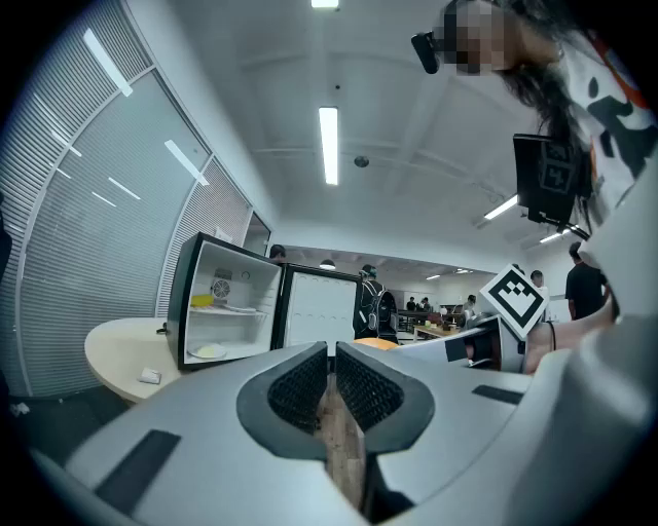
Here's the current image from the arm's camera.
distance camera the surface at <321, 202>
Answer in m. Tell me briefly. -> 3.26 m.
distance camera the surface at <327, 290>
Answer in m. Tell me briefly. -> 0.75 m.
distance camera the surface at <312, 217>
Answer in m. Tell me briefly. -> 3.21 m.
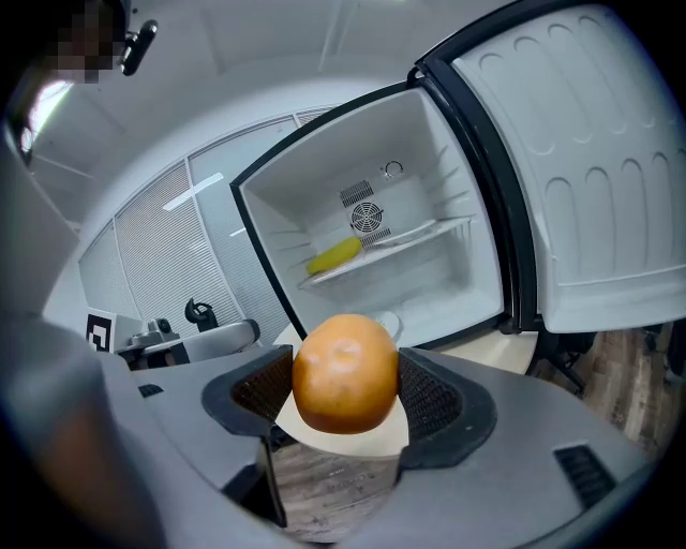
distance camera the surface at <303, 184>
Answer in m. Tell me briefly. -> 0.35 m.
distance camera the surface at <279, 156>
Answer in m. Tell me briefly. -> 0.23 m.
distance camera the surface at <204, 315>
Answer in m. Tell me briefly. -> 0.84 m.
